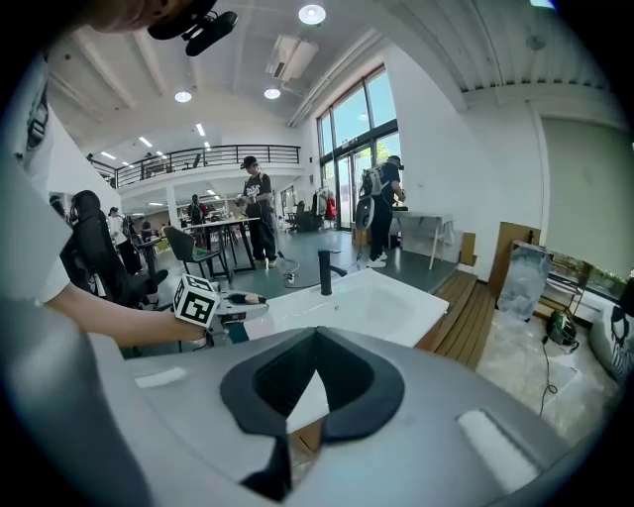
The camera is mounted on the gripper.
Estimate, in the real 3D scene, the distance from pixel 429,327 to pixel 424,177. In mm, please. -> About 2786 millimetres
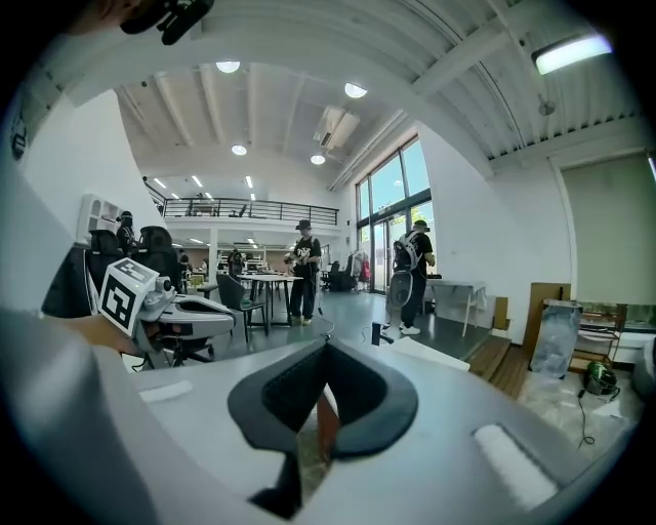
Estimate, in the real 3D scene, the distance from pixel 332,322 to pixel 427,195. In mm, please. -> About 3478 millimetres
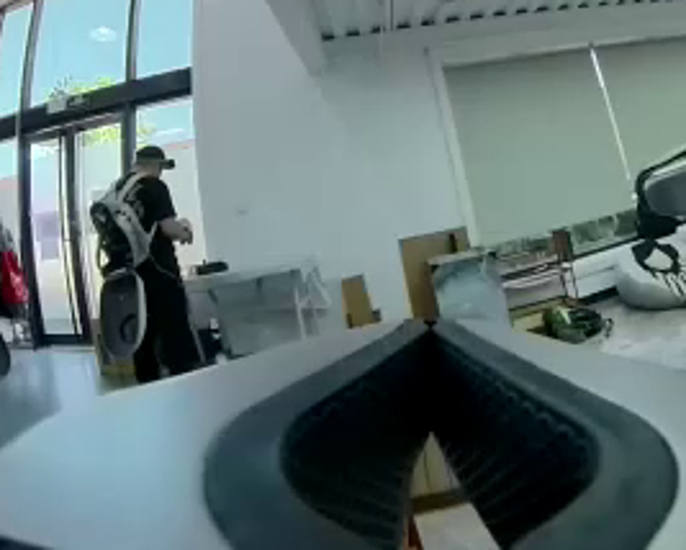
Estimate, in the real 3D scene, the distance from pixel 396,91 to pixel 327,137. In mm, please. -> About 767 millimetres
